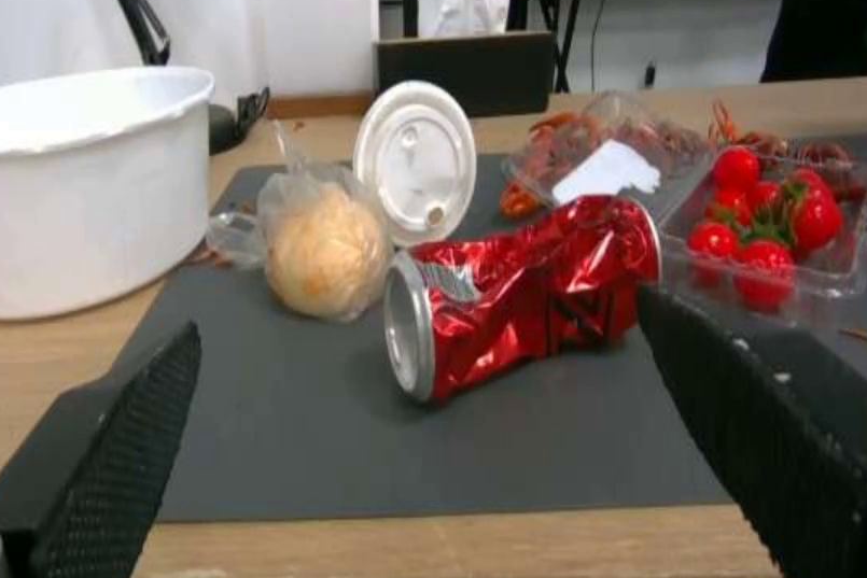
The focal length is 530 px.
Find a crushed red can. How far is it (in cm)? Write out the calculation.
Pixel: (473, 307)
Endpoints: (387, 337), (659, 256)
Size in the image = sqrt((659 - 387)^2 + (337 - 256)^2) = 284 px
Physical size ≈ 13.9 cm
Distance = focal length * physical size / size in the image = 530 * 13.9 / 284 = 25.9 cm
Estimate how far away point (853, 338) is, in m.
0.28
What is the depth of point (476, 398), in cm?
25.8
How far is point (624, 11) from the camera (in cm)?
250.1
